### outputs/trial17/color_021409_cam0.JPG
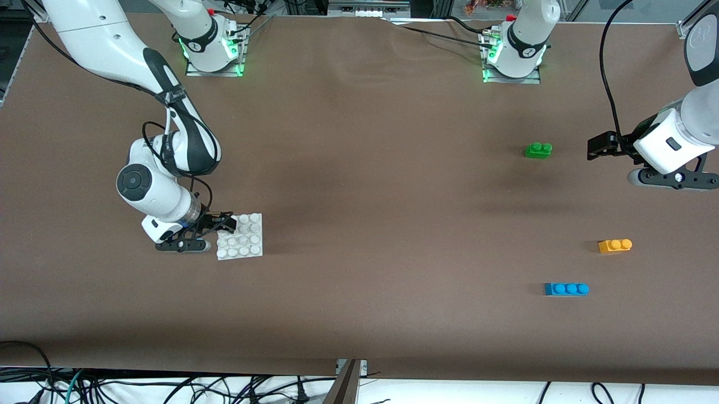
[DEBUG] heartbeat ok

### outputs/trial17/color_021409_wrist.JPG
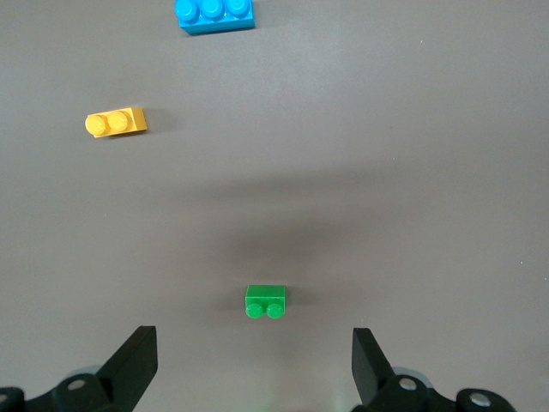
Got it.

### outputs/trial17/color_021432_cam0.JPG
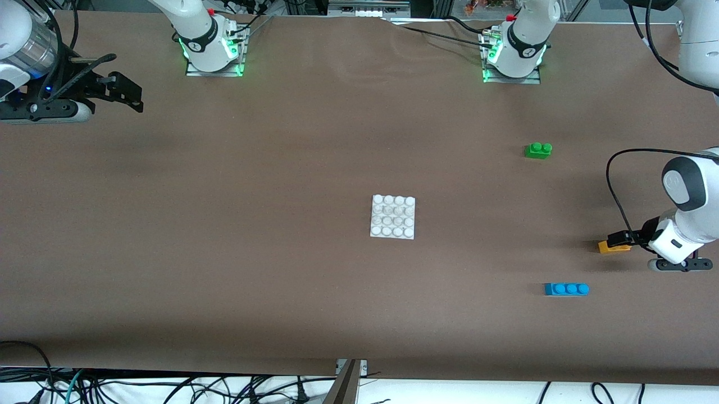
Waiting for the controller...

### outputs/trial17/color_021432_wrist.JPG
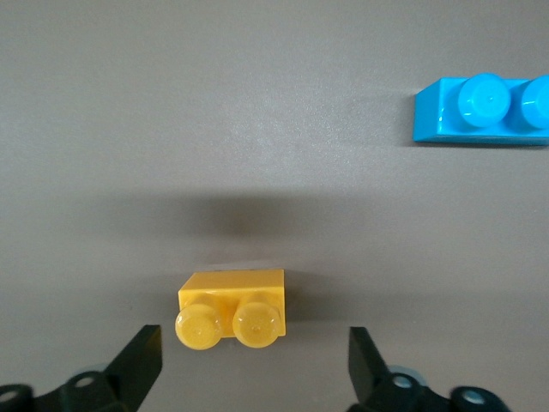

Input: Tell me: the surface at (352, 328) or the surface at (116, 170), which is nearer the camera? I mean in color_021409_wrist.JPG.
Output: the surface at (116, 170)
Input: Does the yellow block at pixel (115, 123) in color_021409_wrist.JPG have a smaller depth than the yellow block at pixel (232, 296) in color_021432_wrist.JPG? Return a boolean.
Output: false
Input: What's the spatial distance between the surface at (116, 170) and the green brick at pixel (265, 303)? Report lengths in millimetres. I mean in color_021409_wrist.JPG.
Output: 305 millimetres
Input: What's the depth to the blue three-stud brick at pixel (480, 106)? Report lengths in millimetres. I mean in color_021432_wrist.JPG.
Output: 164 millimetres
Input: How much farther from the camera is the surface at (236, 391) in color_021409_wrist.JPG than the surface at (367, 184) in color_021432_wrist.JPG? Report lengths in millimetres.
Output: 412 millimetres
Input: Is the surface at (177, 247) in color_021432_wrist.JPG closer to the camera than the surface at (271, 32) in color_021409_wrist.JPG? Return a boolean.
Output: true
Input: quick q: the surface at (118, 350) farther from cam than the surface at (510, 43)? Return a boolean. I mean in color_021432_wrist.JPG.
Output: true
